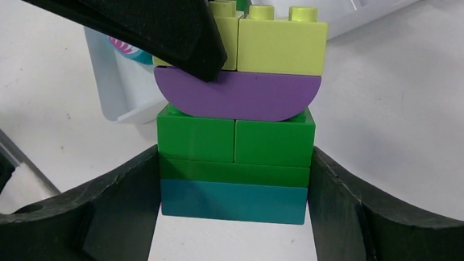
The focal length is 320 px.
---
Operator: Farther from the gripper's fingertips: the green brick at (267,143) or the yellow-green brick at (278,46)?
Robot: The yellow-green brick.
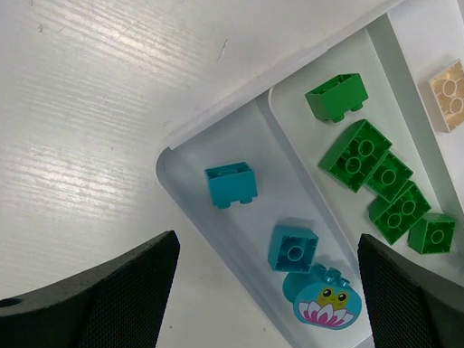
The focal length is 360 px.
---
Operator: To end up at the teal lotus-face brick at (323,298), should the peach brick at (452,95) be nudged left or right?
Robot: Left.
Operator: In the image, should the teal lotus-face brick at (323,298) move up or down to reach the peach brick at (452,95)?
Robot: Up.
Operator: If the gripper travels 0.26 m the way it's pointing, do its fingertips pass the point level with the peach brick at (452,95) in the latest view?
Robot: Yes.
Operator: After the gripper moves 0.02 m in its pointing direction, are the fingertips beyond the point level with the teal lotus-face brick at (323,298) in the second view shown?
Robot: No.
